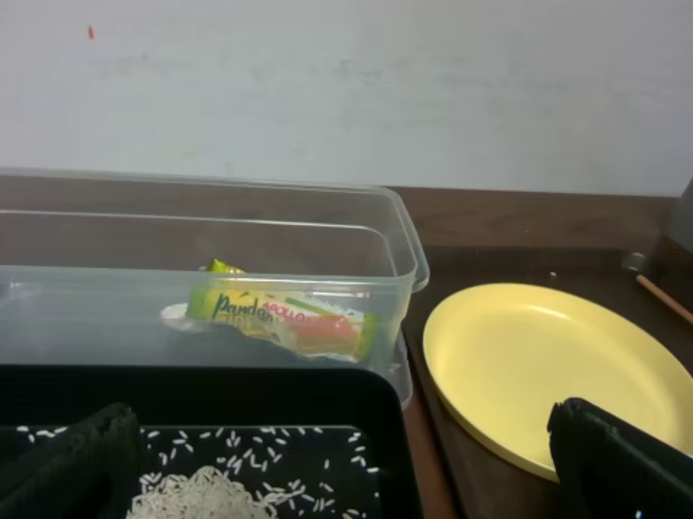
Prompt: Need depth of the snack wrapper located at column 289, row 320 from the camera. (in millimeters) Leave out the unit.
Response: 265

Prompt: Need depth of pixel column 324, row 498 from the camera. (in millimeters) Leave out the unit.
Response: 246

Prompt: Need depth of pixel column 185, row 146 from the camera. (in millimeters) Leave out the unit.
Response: 565

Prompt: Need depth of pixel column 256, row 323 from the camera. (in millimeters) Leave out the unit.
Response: 265

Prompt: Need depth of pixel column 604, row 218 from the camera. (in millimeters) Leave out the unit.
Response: 589

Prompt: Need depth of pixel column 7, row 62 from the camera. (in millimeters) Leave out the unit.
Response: 500

